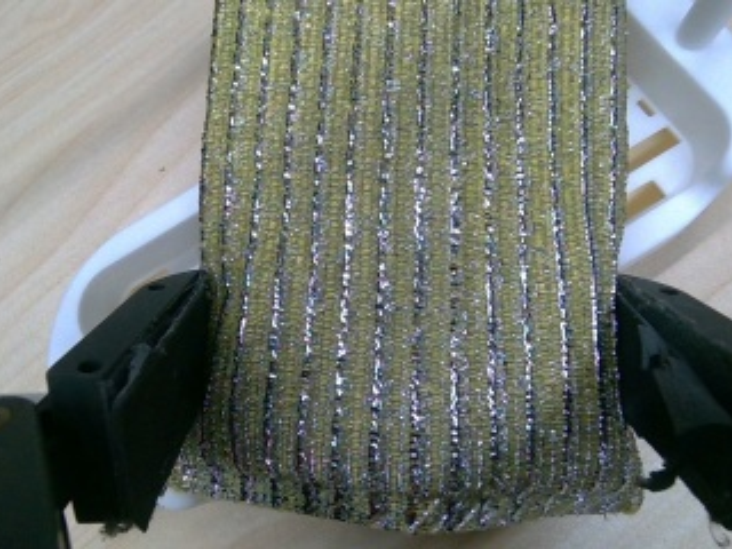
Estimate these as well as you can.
From the lens, pixel (534, 360) is about 8.4 cm away.
Looking through the camera, pixel (362, 513) is about 8.4 cm away.
The real-world distance between pixel (641, 234) and pixel (419, 268) is approximately 5.8 cm.
The camera sees pixel (378, 58) at a depth of 9.2 cm.
The image puts pixel (641, 234) at a depth of 11.0 cm.
